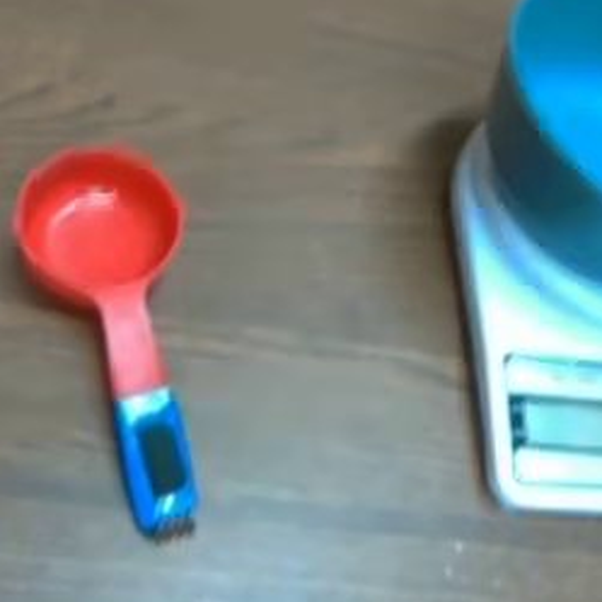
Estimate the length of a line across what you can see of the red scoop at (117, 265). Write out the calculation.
Actual size ≈ 5.5 cm
Opposite edges: (69, 298), (183, 221)
Apparent size = √((183 - 69)² + (298 - 221)²) = 138 px
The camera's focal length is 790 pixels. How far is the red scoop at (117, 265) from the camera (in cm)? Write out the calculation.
Depth = focal length × actual size / apparent size = 790 × 5.5 / 138 = 31.5 cm
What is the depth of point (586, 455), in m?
0.324
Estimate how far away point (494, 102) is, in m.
0.338
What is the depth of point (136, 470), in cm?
27.8
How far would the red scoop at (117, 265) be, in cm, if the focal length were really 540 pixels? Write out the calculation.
Depth = focal length × actual size / apparent size = 540 × 5.5 / 138 = 21.5 cm
